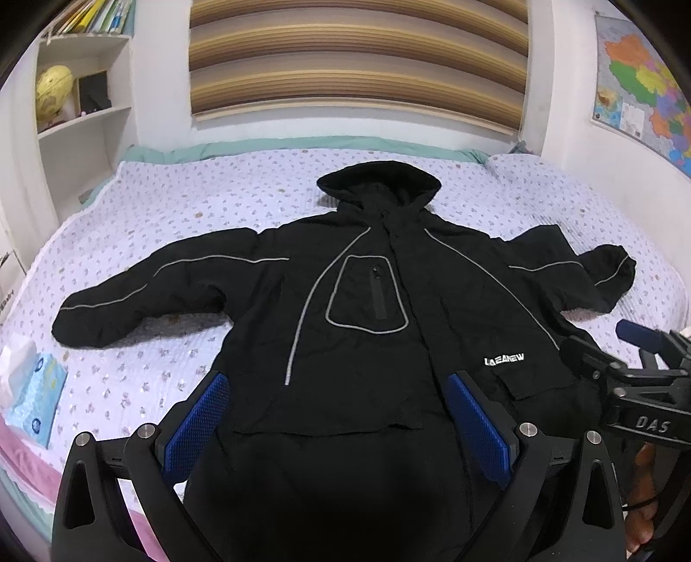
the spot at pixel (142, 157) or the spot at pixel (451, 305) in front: the spot at pixel (451, 305)
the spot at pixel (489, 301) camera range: 32.4 centimetres
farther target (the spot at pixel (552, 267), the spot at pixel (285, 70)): the spot at pixel (285, 70)
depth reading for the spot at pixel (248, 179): 67.1 centimetres
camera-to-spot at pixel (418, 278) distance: 35.2 centimetres
